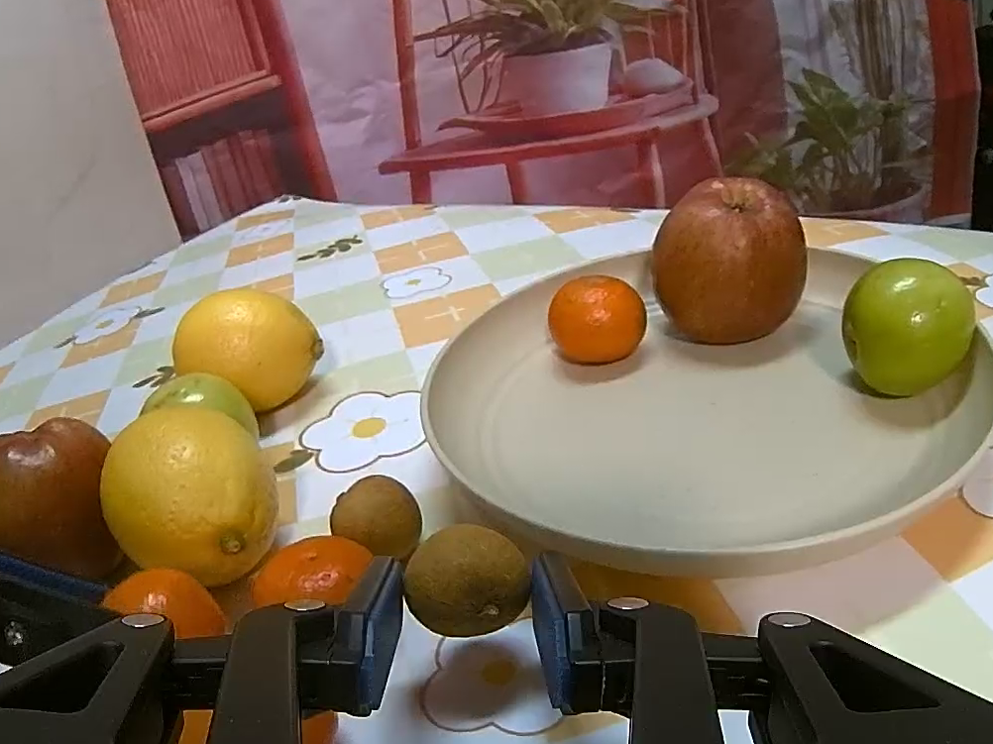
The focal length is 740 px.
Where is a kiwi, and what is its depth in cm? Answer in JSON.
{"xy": [464, 584], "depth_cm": 14.6}
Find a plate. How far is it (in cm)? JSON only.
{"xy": [685, 459], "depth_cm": 22.7}
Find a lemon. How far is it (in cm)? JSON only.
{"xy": [250, 338], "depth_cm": 29.3}
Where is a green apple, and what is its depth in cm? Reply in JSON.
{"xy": [910, 311], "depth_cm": 20.4}
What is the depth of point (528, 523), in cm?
18.2
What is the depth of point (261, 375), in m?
0.295
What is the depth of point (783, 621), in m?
0.092
